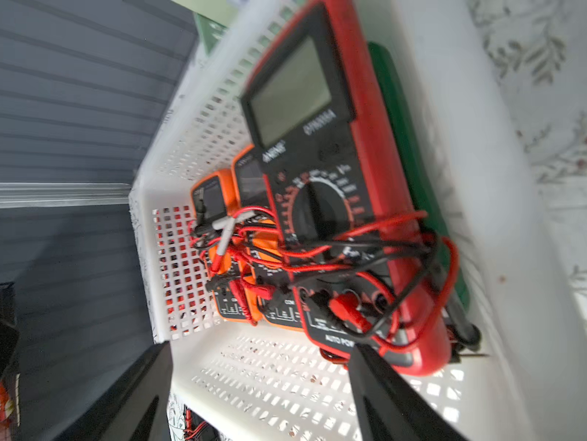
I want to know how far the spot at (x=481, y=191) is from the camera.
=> 89 mm.
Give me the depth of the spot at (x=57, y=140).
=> 470 mm.
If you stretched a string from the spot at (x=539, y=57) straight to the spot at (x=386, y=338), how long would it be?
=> 168 mm.
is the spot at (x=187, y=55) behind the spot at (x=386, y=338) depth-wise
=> Yes.
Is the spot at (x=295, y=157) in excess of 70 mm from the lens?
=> Yes.
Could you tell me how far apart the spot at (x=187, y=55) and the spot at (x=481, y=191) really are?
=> 508 mm.
